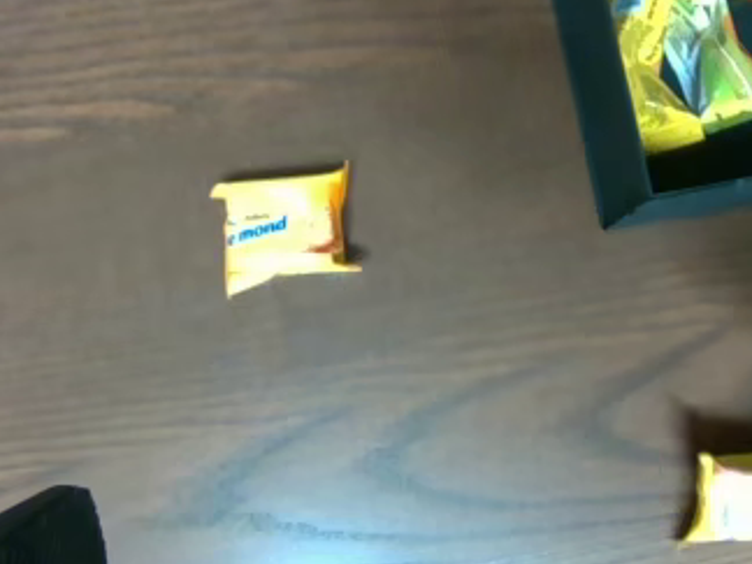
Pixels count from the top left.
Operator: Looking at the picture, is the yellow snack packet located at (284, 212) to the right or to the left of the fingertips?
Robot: Left
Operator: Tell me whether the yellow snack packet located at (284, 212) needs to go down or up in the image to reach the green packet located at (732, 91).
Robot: Up
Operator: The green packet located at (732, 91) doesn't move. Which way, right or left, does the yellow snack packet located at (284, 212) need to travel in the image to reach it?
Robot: Right
